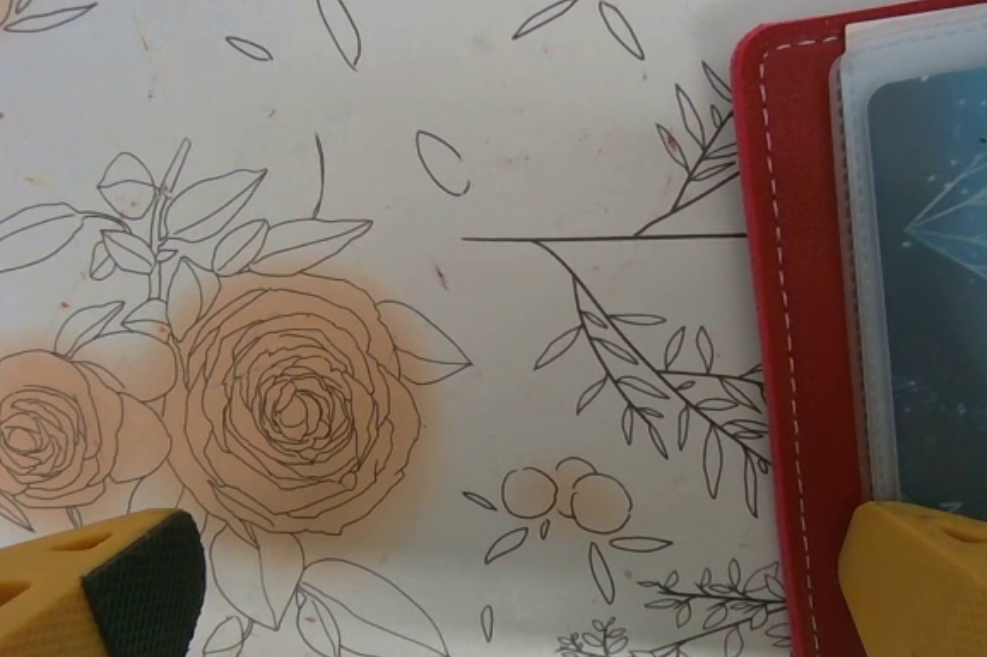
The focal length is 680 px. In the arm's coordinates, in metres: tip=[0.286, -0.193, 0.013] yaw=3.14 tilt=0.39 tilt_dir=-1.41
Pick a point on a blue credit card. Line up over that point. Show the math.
Blue credit card: at (965, 144)
Going straight down, the gripper lands at: (524, 520)
Offset right in the image ≈ 0.059 m
Offset up in the image ≈ 0.052 m
Image right, in the arm's axes = (cos(yaw), sin(yaw)) = (cos(3.14), sin(3.14)) = (-1.000, 0.002)
Image up, in the arm's axes = (-sin(yaw), cos(yaw)) = (-0.002, -1.000)
Move = offset right × image right + offset up × image up = 0.059 × (-1.000, 0.002) + 0.052 × (-0.002, -1.000) = (-0.059, -0.052) m
Goal = tip + move = (0.286, -0.193) + (-0.059, -0.052) = (0.227, -0.245) m
Distance to move = √((-0.059)² + (-0.052)²) = 0.079 m
Lined up to begin with (within 0.02 m)? 0.079 ≥ 0.02, so no
